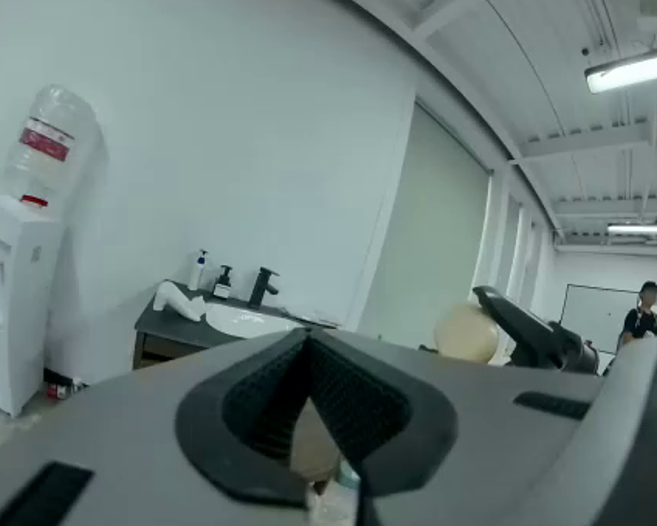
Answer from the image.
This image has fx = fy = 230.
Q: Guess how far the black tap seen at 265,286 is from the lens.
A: The black tap seen at 265,286 sits about 1.024 m away.
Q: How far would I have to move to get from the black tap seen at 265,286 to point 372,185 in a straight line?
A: Roughly 0.846 m.
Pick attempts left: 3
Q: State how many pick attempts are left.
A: 3 attempts
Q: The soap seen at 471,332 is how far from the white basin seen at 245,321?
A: It's about 0.896 m.
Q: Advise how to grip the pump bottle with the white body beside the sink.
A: Gently around its body, keeping it upright.
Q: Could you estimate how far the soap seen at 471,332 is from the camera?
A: Estimated at 0.190 m.
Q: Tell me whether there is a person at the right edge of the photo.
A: Yes, a person is visible at the right edge.
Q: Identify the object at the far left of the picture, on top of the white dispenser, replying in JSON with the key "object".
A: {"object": "large clear water bottle"}
